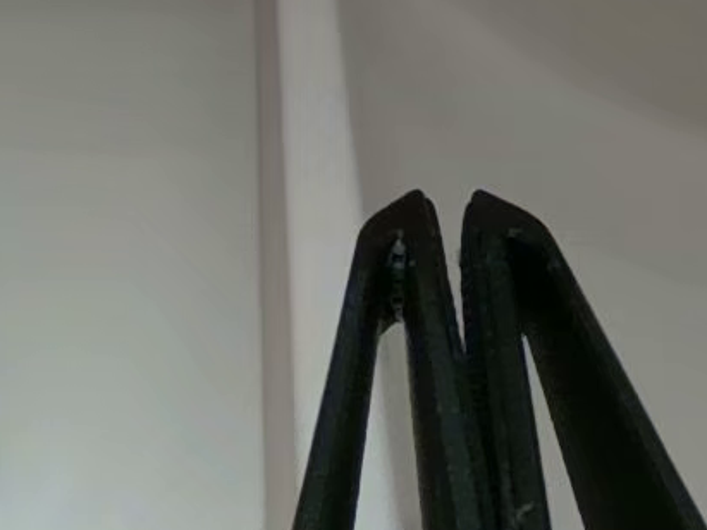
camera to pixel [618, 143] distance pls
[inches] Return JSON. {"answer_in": 16.7}
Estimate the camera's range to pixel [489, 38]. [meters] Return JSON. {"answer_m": 0.405}
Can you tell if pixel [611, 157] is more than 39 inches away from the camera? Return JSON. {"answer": false}
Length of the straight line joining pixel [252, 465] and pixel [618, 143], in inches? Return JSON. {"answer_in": 8.8}
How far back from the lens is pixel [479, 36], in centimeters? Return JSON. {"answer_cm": 40.3}
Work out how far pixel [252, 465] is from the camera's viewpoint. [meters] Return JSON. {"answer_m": 0.260}
